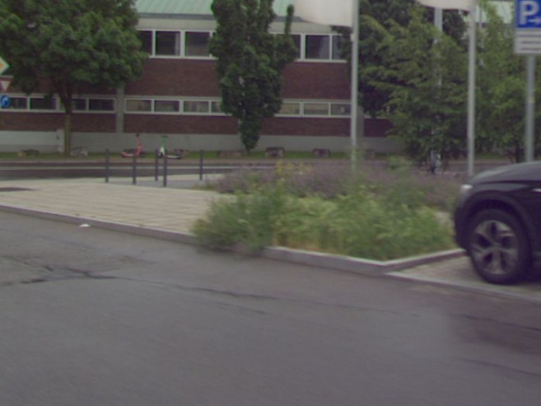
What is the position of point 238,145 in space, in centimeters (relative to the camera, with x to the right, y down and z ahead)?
(-183, -339, 5060)

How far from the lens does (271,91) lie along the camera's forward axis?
1777 inches

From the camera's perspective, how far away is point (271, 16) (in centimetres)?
4549

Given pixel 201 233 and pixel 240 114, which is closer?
pixel 201 233

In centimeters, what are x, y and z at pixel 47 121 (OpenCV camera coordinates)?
(-1279, -481, 5169)

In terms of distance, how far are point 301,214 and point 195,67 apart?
41.2 meters

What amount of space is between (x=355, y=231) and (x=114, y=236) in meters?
3.78

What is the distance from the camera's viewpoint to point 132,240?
11566mm

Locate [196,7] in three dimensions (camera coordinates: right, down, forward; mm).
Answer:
(-4500, -11779, 51729)

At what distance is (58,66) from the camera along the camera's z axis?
141ft

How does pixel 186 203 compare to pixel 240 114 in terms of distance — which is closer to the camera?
pixel 186 203

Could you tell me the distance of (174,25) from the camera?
5034cm

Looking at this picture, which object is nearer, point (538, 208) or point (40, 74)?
point (538, 208)

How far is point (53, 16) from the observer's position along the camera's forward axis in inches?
1716

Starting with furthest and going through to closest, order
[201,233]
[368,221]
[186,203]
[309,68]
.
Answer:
[309,68]
[186,203]
[201,233]
[368,221]

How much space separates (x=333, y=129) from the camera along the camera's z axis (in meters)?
49.8

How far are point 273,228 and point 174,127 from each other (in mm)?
41115

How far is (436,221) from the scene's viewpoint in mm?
10000

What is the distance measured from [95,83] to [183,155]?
5622 millimetres

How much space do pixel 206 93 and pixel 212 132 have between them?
227 centimetres

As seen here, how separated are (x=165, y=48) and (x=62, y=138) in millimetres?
9010

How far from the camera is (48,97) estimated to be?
158 ft

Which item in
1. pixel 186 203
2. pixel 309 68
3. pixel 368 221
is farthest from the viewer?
pixel 309 68
